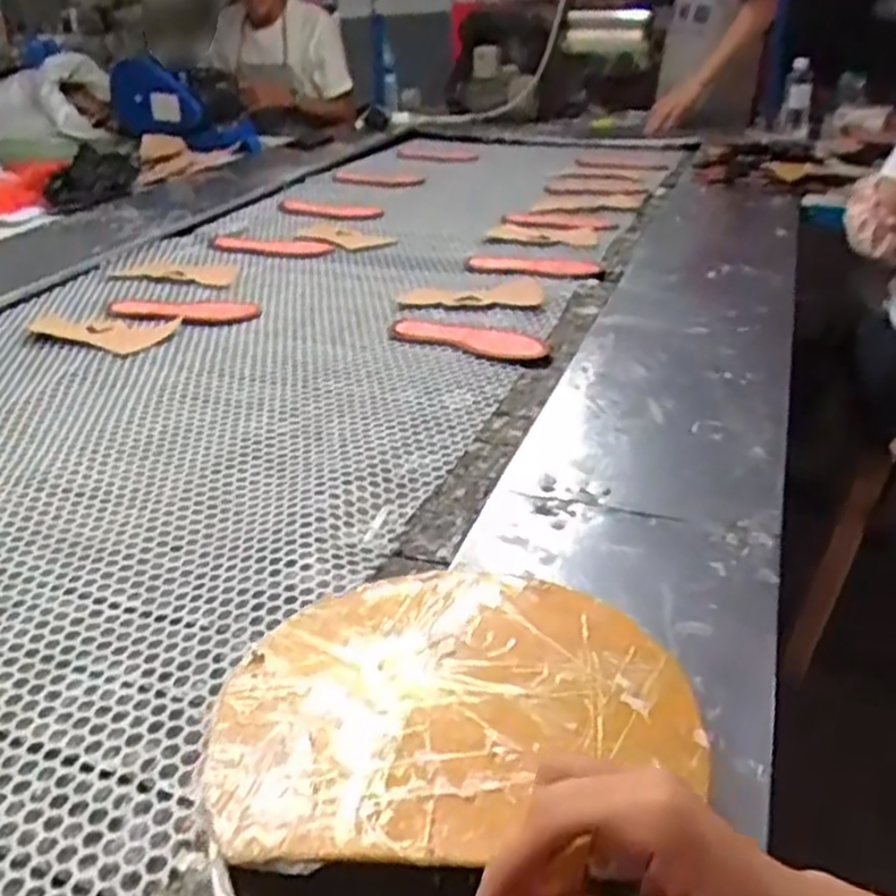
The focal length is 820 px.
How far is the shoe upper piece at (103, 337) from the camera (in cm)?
111.3
